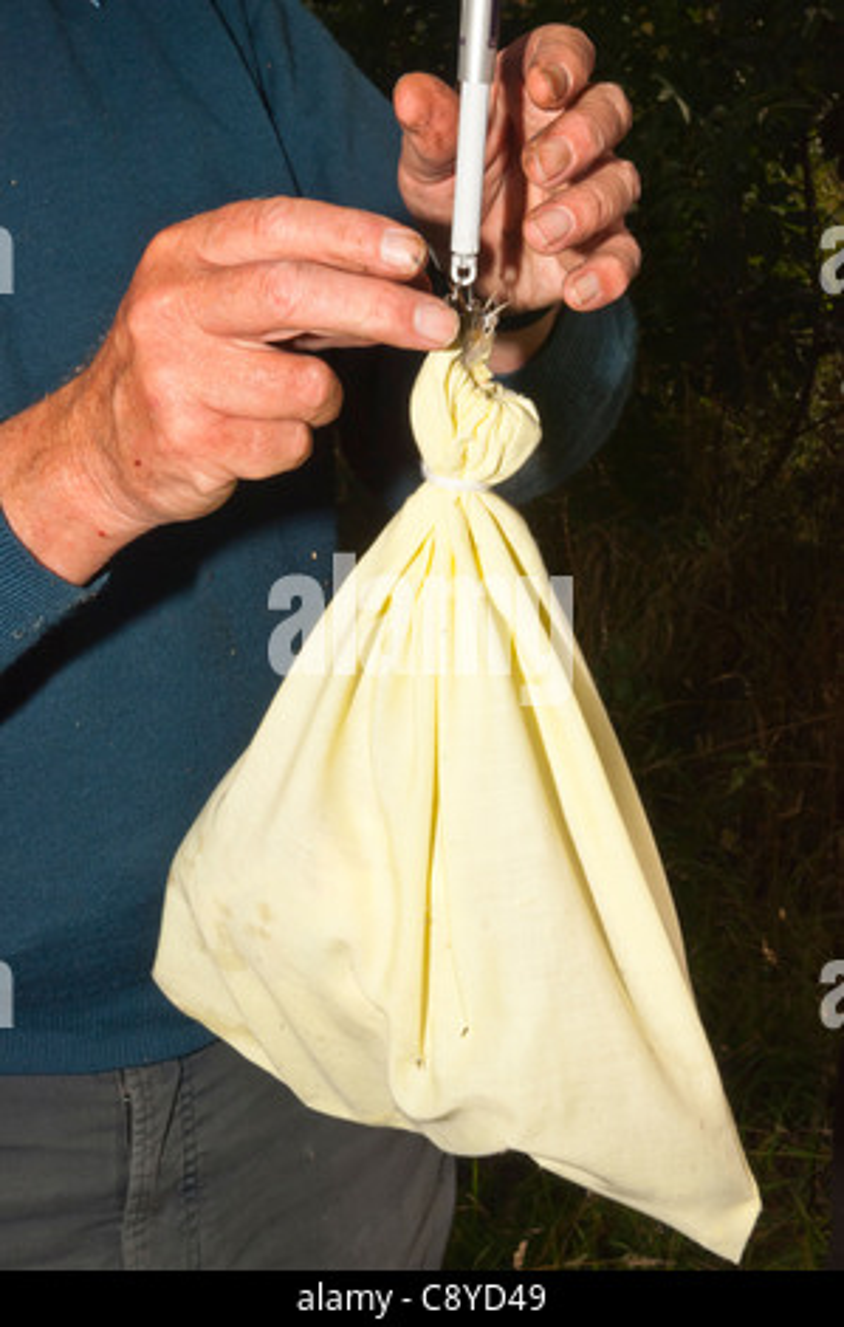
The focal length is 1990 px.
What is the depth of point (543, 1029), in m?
0.65
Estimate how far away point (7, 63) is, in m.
0.75
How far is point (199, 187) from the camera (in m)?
0.79
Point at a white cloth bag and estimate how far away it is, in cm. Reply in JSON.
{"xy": [461, 868], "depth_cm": 64.7}
